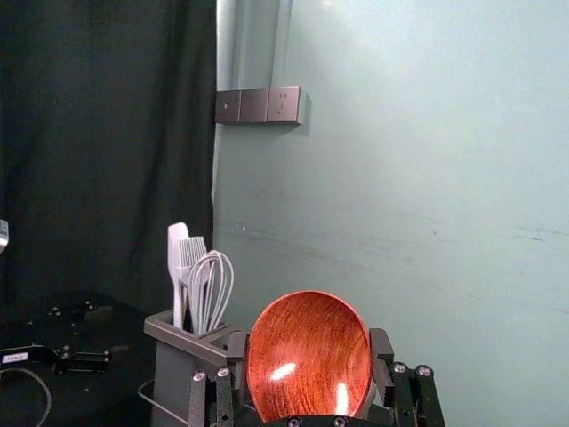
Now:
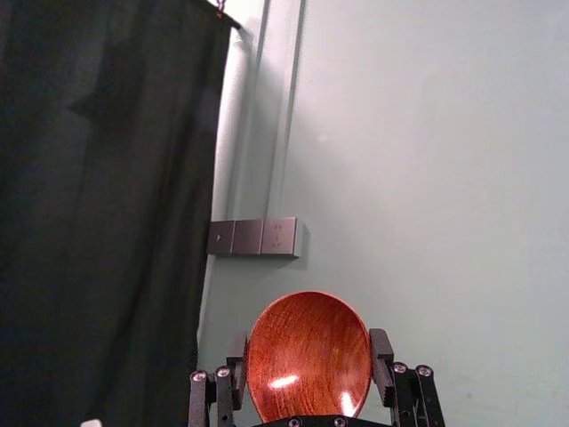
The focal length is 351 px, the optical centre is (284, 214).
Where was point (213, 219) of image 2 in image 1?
[219, 88]
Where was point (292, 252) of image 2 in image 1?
[295, 119]
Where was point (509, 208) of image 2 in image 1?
[496, 76]
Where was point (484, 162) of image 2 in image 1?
[482, 30]
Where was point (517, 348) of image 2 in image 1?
[479, 195]
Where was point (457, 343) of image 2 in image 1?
[432, 193]
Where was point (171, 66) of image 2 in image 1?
out of view
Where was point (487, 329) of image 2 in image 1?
[458, 182]
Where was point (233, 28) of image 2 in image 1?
out of view
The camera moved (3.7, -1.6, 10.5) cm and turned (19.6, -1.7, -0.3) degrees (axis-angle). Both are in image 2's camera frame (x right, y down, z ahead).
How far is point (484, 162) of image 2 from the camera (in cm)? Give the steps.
Same point in image 1: (482, 30)
Lens distortion: small
Without the rotation = (482, 30) rotated by (-19.6, 1.7, 0.3) degrees = (475, 164)
Disparity in x = 475 − 484 = -9 px, too small to triangulate
Depth by eye ≈ 65.7 cm
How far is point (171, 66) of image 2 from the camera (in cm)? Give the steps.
Same point in image 1: out of view, so can't triangulate
Depth by eye ≈ 93.4 cm
